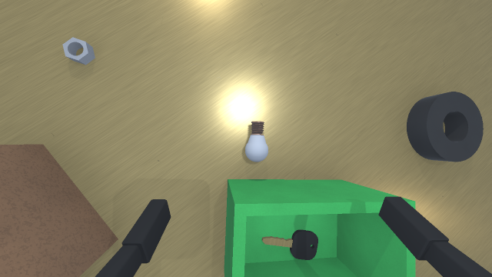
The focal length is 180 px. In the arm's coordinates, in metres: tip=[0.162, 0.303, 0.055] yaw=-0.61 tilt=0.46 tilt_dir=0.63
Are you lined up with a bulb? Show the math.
Bulb: pixel (257, 143)
Going straight down, the gripper lands at: (248, 178)
Gap right in the picture ~ 0.004 m
Gap up in the picture ~ 0.032 m
Picture right, in the arm's axes = (cos(yaw), sin(yaw)) = (cos(-0.61), sin(-0.61)) = (0.820, -0.573)
Picture up, in the arm's axes = (-sin(yaw), cos(yaw)) = (0.573, 0.820)
Move = gap right * picture right + gap up * picture up = 0.004 * (0.820, -0.573) + 0.032 * (0.573, 0.820) = (0.022, 0.024) m
New position = tip + move = (0.162, 0.303) + (0.022, 0.024) = (0.184, 0.327) m
Length of the move = sqrt(0.022**2 + 0.024**2) = 0.033 m
Lined up (within 0.02 m)? 0.033 >= 0.02, so no
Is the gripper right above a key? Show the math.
Key: pixel (297, 244)
Going straight down, the gripper lands at: (248, 178)
Gap right in the picture ~ 0.044 m
Gap up in the picture ~ -0.061 m
Picture right, in the arm's axes = (cos(yaw), sin(yaw)) = (cos(-0.61), sin(-0.61)) = (0.820, -0.573)
Picture up, in the arm's axes = (-sin(yaw), cos(yaw)) = (0.573, 0.820)
Move = gap right * picture right + gap up * picture up = 0.044 * (0.820, -0.573) + (-0.061) * (0.573, 0.820) = (0.001, -0.075) m
New position = tip + move = (0.162, 0.303) + (0.001, -0.075) = (0.163, 0.228) m
Length of the move = sqrt(0.001**2 + (-0.075)**2) = 0.075 m
Lined up (within 0.02 m)? 0.075 >= 0.02, so no
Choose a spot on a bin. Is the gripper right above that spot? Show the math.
Bin: pixel (334, 233)
Going straight down, the gripper lands at: (248, 178)
Gap right in the picture ~ 0.085 m
Gap up in the picture ~ -0.057 m
Picture right, in the arm's axes = (cos(yaw), sin(yaw)) = (cos(-0.61), sin(-0.61)) = (0.820, -0.573)
Picture up, in the arm's axes = (-sin(yaw), cos(yaw)) = (0.573, 0.820)
Move = gap right * picture right + gap up * picture up = 0.085 * (0.820, -0.573) + (-0.057) * (0.573, 0.820) = (0.037, -0.095) m
New position = tip + move = (0.162, 0.303) + (0.037, -0.095) = (0.199, 0.208) m
Length of the move = sqrt(0.037**2 + (-0.095)**2) = 0.102 m
Lined up (within 0.02 m)? 0.102 >= 0.02, so no
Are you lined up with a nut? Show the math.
Nut: pixel (74, 47)
Going straight down, the gripper lands at: (248, 178)
Gap right in the picture ~ -0.141 m
Gap up in the picture ~ 0.111 m
Picture right, in the arm's axes = (cos(yaw), sin(yaw)) = (cos(-0.61), sin(-0.61)) = (0.820, -0.573)
Picture up, in the arm's axes = (-sin(yaw), cos(yaw)) = (0.573, 0.820)
Move = gap right * picture right + gap up * picture up = -0.141 * (0.820, -0.573) + 0.111 * (0.573, 0.820) = (-0.052, 0.172) m
New position = tip + move = (0.162, 0.303) + (-0.052, 0.172) = (0.110, 0.475) m
Length of the move = sqrt((-0.052)**2 + 0.172**2) = 0.180 m
Lined up (within 0.02 m)? 0.180 >= 0.02, so no
